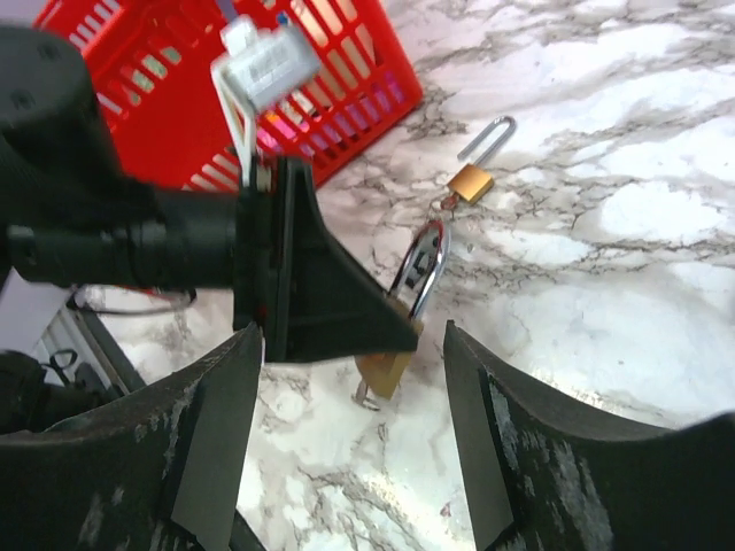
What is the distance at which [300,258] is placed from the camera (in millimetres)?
221

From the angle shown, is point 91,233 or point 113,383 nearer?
point 91,233

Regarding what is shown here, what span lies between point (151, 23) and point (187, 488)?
0.321 m

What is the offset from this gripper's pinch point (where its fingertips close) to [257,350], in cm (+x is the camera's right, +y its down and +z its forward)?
(-3.0, 0.4, -0.5)

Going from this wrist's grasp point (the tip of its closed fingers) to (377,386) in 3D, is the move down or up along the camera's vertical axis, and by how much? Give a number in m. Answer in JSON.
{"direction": "down", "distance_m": 0.044}

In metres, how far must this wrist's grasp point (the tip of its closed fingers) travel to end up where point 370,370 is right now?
0.130

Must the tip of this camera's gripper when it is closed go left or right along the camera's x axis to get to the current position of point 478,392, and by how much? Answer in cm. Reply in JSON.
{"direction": "right", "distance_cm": 3.1}

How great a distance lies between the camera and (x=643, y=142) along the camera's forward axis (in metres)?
0.304

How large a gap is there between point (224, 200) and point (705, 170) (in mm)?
287

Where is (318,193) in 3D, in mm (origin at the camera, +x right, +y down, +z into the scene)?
(-56, -91, 485)

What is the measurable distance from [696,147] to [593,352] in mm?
149

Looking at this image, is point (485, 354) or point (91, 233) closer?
point (485, 354)

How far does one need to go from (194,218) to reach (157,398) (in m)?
0.155

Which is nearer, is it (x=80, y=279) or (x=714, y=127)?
(x=80, y=279)

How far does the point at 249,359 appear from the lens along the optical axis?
13.3 cm

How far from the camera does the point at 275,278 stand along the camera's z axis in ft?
0.691

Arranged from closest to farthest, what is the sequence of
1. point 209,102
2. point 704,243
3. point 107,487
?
point 107,487
point 704,243
point 209,102

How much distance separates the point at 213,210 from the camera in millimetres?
230

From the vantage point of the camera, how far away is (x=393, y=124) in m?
0.462

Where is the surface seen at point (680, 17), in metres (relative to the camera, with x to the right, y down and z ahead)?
(0.228, -0.192, 0.329)

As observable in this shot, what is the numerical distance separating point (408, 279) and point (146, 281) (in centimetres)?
19.0

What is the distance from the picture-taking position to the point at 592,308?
27.8 centimetres

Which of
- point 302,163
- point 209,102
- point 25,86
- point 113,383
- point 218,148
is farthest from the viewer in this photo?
point 113,383

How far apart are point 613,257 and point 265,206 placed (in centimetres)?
21.6

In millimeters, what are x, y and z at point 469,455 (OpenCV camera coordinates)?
(25, 45, 115)

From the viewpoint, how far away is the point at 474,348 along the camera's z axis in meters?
0.120

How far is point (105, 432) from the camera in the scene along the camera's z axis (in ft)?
0.224
